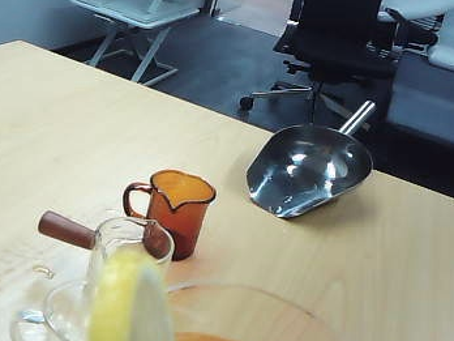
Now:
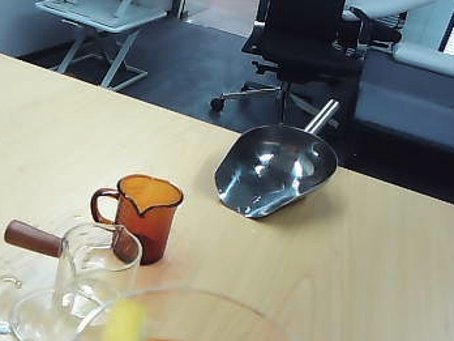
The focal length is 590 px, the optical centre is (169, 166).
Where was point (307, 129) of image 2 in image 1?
[341, 130]
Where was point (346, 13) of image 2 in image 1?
[381, 14]
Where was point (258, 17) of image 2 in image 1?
[292, 16]
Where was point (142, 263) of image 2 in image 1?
[174, 258]
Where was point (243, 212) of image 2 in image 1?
[274, 212]
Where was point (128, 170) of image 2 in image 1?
[160, 165]
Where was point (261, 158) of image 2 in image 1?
[294, 158]
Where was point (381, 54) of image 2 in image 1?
[416, 56]
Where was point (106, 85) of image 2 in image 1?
[136, 81]
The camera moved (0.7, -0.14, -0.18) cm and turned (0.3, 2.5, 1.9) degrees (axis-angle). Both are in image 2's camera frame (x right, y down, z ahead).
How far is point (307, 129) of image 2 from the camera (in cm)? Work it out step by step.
Match in image 1: (341, 130)
Lens distortion: small
Without the rotation = (341, 130) rotated by (-0.3, -2.5, -1.9) degrees = (312, 128)
Parallax in x = 312 - 307 = 5 px, too small to triangulate
Estimated depth: about 75.5 cm
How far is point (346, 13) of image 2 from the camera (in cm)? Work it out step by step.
Match in image 1: (381, 14)
Lens distortion: small
Without the rotation = (381, 14) rotated by (-0.3, -2.5, -1.9) degrees = (347, 13)
Parallax in x = 347 - 346 = 1 px, too small to triangulate
Estimated depth: about 330.2 cm
